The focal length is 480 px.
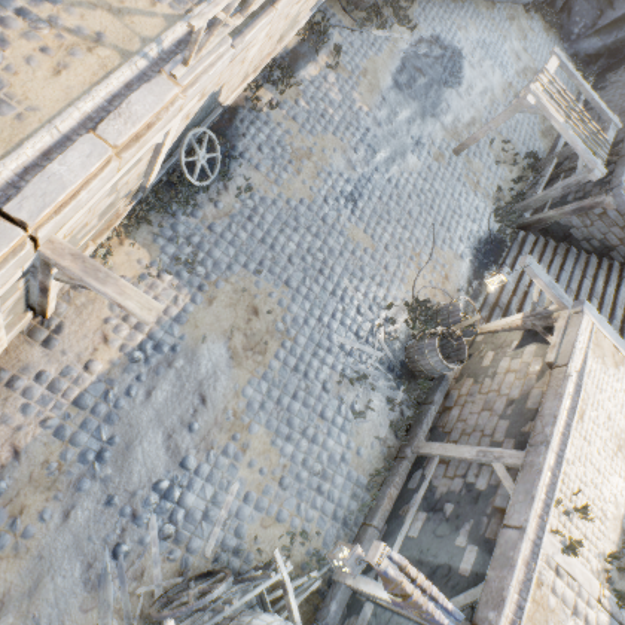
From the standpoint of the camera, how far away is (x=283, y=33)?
36.7 ft

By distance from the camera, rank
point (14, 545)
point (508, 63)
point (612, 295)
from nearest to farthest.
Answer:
point (14, 545)
point (612, 295)
point (508, 63)

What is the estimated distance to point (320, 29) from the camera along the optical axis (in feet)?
42.2

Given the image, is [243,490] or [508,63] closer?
[243,490]

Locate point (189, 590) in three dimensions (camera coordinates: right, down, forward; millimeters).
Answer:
(-1761, 3969, 7651)

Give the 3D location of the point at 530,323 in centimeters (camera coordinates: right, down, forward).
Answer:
(497, 20, 1071)

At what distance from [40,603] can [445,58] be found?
57.5 feet

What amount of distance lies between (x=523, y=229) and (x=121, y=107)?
12736 mm

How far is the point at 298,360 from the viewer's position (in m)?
10.1

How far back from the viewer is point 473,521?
8362 mm

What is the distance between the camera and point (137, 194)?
8.94 metres

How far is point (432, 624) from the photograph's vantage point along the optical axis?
6.94m

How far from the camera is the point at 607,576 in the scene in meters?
7.91

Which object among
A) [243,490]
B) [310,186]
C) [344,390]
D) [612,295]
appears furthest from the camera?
[612,295]

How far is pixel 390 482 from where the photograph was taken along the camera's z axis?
10021mm

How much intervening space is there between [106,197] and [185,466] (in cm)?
464

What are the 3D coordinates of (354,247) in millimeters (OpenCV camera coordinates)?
(1063, -1636, 11520)

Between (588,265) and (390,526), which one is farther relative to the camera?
(588,265)

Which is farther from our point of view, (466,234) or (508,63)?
(508,63)

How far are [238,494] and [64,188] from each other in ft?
19.5

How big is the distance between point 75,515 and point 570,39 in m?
25.7

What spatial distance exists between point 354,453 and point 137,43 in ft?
27.3

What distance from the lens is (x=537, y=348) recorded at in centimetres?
1022
